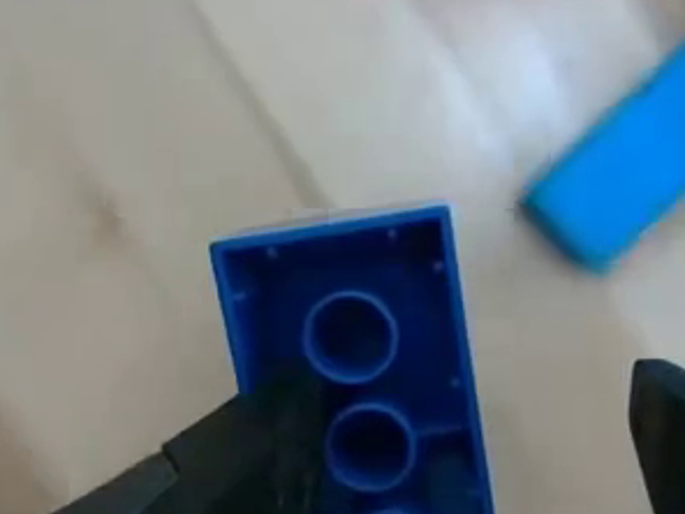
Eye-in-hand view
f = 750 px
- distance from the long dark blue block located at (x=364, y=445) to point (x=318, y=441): 13mm
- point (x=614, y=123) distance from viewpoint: 163mm
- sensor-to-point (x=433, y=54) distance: 181mm
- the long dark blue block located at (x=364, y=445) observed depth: 112mm
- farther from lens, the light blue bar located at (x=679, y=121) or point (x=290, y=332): The light blue bar located at (x=679, y=121)
